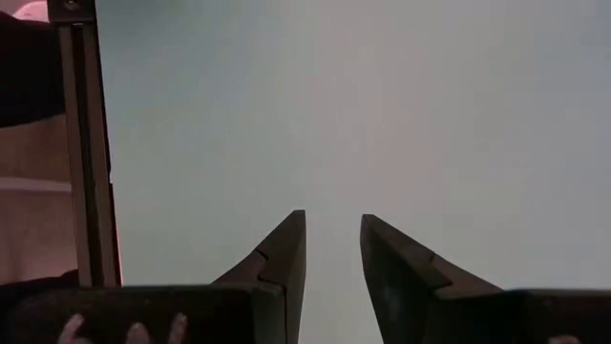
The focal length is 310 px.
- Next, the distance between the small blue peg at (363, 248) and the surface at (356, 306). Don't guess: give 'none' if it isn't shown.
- none
- how far apart the surface at (497, 233) and the surface at (75, 101)
- Around 28 cm
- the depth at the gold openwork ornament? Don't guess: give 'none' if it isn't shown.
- none
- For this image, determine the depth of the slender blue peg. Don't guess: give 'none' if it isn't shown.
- none
- Give me the depth of the surface at (123, 26).
- Around 19 cm
